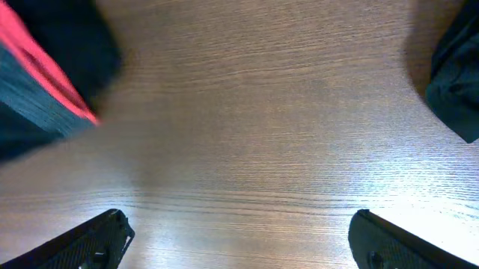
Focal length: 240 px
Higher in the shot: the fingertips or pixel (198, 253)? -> the fingertips
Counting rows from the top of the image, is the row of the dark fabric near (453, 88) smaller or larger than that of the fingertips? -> smaller
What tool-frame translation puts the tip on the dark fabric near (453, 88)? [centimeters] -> right by 20.3 cm, then up by 1.6 cm, then forward by 15.5 cm
